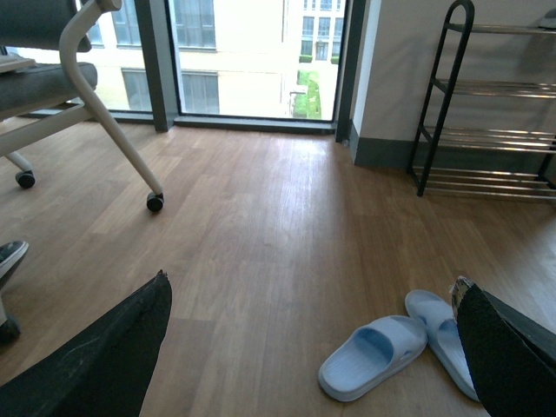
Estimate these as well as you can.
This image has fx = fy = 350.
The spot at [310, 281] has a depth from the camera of 78 cm.
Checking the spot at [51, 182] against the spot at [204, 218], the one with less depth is the spot at [204, 218].
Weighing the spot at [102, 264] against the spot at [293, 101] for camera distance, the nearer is the spot at [102, 264].
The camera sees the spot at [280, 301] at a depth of 73 cm.
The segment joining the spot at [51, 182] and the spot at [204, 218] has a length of 59 cm.
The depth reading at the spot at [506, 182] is 123 cm.
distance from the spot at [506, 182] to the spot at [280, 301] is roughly 100 cm
